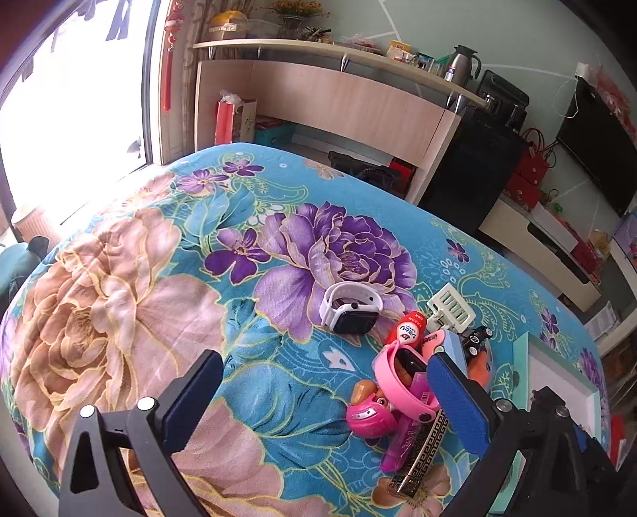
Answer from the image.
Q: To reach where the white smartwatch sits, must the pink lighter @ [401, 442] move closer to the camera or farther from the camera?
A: farther
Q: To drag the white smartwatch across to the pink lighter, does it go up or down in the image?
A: down
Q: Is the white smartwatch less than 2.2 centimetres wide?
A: nope
